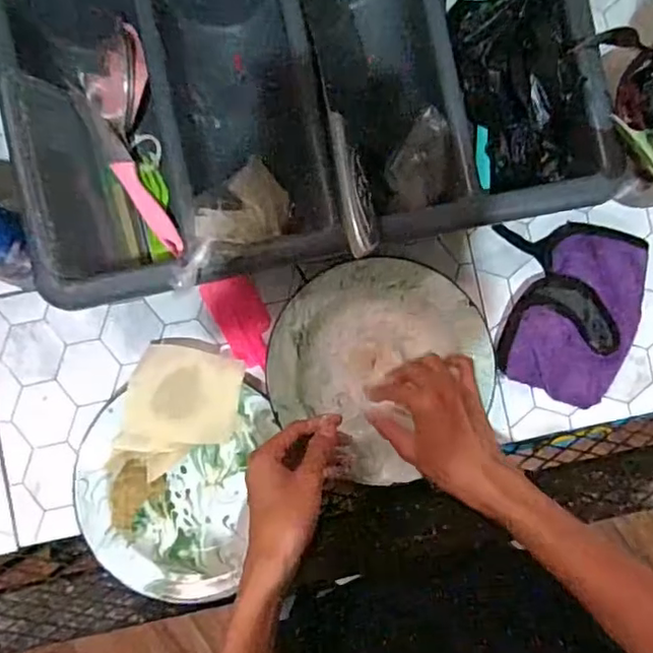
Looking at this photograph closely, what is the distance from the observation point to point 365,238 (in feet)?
1.653

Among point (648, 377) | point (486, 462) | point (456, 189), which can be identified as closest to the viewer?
point (486, 462)

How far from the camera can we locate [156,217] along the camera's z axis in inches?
23.98

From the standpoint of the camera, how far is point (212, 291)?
63.9 cm

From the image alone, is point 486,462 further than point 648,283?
No

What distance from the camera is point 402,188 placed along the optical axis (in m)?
0.544

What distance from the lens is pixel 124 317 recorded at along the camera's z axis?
64.7cm

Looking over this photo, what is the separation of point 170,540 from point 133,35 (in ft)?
1.550

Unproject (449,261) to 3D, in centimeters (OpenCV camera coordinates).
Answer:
(12.7, -6.5, 62.4)

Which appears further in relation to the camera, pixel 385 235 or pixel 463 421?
pixel 385 235

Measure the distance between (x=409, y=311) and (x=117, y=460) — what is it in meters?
0.321

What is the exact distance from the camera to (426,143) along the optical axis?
533mm

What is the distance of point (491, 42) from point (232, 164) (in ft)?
0.883

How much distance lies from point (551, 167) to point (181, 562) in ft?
1.689

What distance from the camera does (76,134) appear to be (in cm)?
59.4

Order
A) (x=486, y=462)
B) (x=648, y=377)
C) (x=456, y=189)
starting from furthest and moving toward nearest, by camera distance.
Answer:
1. (x=648, y=377)
2. (x=456, y=189)
3. (x=486, y=462)

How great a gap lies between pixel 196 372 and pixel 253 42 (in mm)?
309

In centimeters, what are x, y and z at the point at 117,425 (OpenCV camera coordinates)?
(-19.9, 9.7, 60.2)

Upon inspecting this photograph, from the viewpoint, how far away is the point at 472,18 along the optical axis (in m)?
0.570

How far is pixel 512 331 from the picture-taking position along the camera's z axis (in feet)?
1.914

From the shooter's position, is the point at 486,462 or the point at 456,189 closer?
the point at 486,462

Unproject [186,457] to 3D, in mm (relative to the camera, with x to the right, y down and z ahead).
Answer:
(-137, 131, 610)

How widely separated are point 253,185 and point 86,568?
0.415 m
